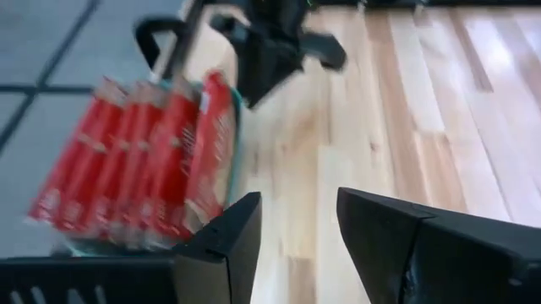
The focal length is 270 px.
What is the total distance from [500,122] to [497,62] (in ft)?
0.417

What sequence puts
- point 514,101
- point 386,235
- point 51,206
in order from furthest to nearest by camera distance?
1. point 514,101
2. point 51,206
3. point 386,235

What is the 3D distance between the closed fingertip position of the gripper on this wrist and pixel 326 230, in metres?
0.227

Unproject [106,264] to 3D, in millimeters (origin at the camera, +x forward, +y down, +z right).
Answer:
(36, 15, -22)

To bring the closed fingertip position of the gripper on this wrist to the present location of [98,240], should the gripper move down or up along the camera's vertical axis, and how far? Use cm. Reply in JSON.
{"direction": "down", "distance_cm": 5.0}

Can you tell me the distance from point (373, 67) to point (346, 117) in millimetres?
117

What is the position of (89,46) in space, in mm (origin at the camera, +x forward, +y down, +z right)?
(1749, -708, -1187)

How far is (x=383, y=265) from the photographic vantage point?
0.070 metres

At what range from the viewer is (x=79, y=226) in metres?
0.211

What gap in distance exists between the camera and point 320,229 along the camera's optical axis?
320 mm

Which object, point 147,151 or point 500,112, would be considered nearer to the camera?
point 147,151

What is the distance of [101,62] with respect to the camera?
5.419 feet

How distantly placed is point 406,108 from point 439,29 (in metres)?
0.211

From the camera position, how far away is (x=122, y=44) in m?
1.743

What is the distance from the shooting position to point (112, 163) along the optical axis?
238 mm

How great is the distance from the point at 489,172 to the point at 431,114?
104 millimetres

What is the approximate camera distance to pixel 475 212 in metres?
0.321

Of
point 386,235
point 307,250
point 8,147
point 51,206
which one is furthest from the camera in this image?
point 8,147

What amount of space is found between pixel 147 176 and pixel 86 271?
0.201 metres

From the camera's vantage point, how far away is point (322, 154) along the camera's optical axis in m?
0.364

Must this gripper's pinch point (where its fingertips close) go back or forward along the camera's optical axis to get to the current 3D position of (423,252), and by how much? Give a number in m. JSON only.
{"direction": "back", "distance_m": 0.051}

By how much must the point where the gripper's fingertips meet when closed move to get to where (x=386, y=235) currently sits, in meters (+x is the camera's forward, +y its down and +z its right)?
(-0.040, 0.001, 0.019)

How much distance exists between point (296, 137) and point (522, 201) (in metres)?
0.284

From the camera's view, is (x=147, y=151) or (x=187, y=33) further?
(x=187, y=33)

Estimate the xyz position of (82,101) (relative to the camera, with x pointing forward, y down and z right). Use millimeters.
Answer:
(1478, -293, -1039)

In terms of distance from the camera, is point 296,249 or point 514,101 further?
point 514,101

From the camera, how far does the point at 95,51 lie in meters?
1.717
